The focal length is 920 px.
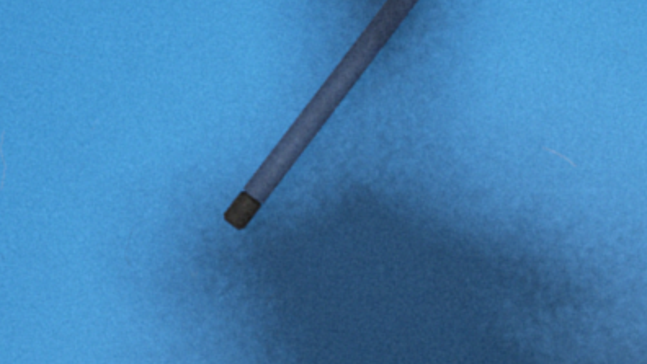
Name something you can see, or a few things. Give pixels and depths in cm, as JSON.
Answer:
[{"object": "pen", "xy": [330, 93], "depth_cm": 25.0}]

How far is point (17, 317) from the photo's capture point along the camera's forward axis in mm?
264

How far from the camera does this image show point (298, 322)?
24.9cm

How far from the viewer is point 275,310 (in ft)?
0.823

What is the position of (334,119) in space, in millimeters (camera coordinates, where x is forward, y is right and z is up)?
(256, 3, 17)

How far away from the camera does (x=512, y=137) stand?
0.246 metres

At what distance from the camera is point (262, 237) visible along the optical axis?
0.255 m

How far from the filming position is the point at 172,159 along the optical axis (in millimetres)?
263

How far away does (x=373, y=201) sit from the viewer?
0.250m

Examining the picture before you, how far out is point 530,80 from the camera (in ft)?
0.813

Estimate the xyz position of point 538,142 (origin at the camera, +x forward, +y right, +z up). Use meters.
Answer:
(0.245, 0.058, 0.010)
